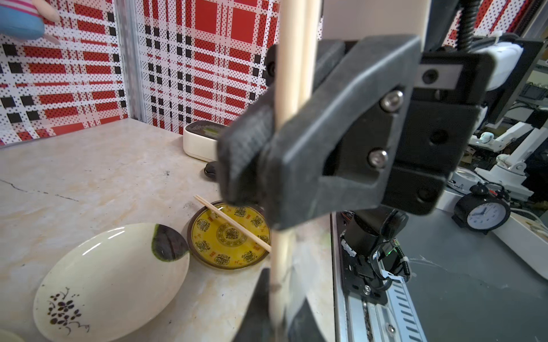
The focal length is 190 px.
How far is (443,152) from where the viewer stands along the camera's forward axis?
8.5cm

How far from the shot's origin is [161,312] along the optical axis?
0.755ft

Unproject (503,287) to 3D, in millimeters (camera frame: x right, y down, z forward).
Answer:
(456, 224, 387)

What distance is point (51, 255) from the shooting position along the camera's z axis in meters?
0.26

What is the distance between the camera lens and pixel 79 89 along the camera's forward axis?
538 millimetres

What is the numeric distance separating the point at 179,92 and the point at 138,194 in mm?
412

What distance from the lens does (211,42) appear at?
0.58 metres

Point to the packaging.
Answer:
[293,260]

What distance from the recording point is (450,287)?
14.15 inches

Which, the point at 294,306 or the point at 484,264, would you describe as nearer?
the point at 294,306

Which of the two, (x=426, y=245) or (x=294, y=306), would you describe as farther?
(x=426, y=245)

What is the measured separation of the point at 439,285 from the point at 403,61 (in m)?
0.46

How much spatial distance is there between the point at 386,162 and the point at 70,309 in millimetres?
336

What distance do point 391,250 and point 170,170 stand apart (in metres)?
0.52

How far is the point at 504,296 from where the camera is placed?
0.37 metres

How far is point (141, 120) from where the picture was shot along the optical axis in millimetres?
715

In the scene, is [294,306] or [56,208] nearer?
[294,306]

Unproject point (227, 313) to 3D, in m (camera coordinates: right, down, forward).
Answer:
(-0.063, 0.173, 0.246)
